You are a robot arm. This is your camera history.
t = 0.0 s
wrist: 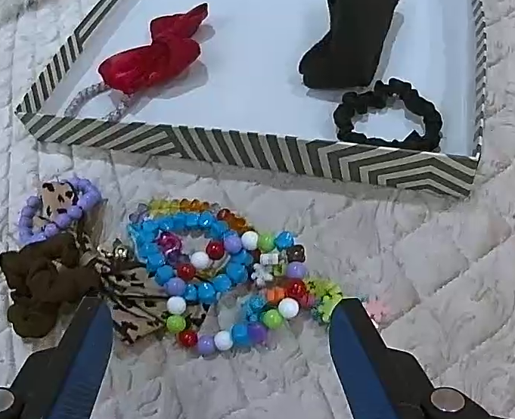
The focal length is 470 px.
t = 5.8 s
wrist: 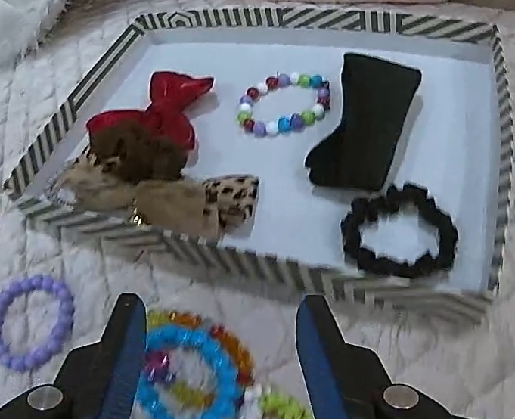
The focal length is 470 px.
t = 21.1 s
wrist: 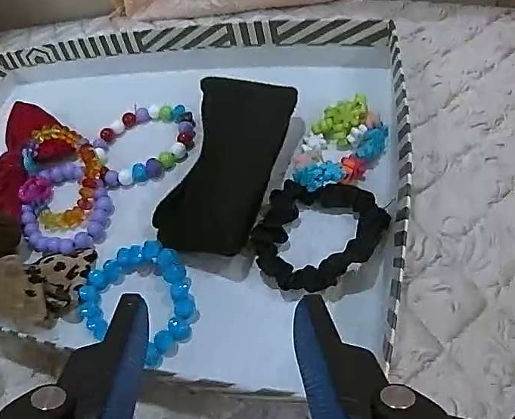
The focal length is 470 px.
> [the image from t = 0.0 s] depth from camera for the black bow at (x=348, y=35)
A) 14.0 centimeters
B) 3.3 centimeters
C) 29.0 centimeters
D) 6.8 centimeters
C
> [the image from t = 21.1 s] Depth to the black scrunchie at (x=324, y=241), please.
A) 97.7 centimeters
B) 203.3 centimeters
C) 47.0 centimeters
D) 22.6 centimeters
D
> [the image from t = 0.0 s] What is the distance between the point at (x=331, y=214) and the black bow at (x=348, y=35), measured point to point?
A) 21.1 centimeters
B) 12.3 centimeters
B
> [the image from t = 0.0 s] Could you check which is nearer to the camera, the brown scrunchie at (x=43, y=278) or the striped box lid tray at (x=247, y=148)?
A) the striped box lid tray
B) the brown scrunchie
B
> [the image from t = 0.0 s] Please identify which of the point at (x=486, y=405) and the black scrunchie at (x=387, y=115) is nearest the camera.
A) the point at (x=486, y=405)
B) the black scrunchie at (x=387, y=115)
A
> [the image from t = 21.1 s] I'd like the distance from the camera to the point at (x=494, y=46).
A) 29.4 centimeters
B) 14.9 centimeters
A
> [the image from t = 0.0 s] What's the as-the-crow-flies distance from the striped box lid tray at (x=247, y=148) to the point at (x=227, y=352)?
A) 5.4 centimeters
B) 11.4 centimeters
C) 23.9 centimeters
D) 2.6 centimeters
B
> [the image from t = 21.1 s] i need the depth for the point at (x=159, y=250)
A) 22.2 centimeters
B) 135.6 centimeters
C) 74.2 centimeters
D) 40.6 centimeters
A
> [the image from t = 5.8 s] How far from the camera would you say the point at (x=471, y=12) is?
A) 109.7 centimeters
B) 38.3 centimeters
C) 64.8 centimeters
B
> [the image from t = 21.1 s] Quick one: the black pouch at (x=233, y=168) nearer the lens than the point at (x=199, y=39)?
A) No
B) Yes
B
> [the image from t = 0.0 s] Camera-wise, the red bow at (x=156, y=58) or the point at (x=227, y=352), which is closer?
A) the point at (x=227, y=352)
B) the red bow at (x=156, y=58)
A
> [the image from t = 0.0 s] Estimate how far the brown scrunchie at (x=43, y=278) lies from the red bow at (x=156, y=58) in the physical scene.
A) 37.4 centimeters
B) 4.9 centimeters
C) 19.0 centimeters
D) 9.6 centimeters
C
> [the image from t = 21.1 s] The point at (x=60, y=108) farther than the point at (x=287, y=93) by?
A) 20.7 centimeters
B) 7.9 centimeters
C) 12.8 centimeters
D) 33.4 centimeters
B
